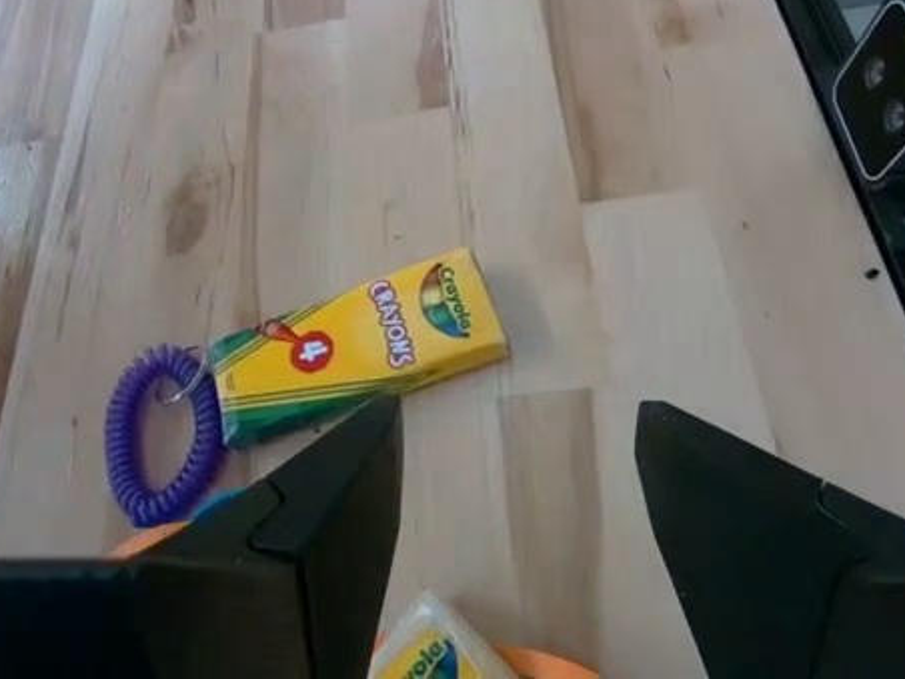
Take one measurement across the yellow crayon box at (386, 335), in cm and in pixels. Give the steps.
Physical size: about 9.5 cm
Edges: (219, 394), (490, 300)
Size in pixels = sqrt((490 - 219)^2 + (394 - 300)^2) = 287 px
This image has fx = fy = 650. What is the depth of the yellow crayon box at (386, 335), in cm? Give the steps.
Distance = focal length * physical size / size in pixels = 650 * 9.5 / 287 = 21.5 cm
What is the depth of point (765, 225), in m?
0.23
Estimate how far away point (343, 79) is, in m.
0.28
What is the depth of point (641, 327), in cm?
21.7
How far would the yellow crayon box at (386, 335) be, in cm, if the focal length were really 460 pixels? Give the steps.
Distance = focal length * physical size / size in pixels = 460 * 9.5 / 287 = 15.2 cm
